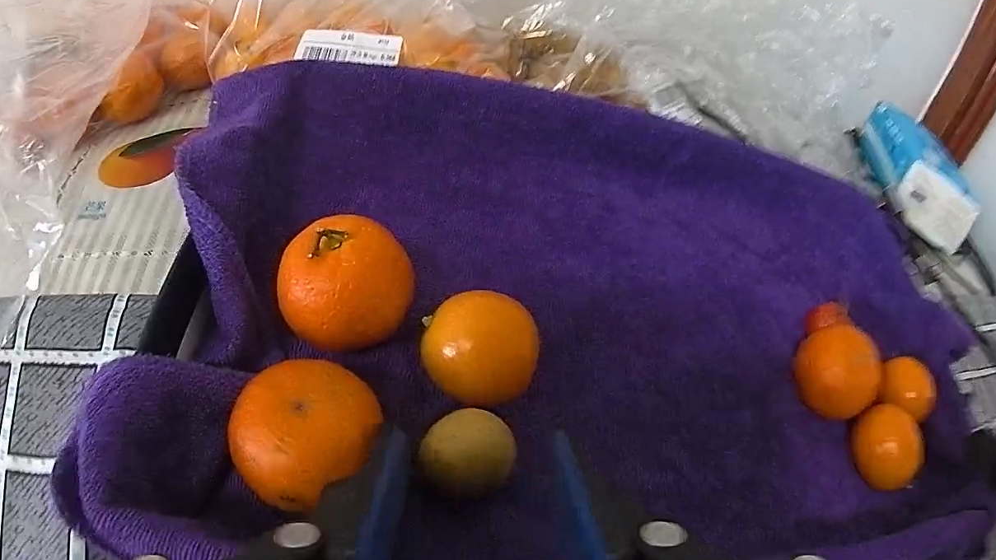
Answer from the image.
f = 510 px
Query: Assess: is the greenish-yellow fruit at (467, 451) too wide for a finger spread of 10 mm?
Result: Yes
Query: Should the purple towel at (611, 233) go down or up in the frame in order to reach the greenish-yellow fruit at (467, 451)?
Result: down
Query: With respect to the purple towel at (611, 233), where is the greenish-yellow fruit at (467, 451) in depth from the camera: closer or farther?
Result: closer
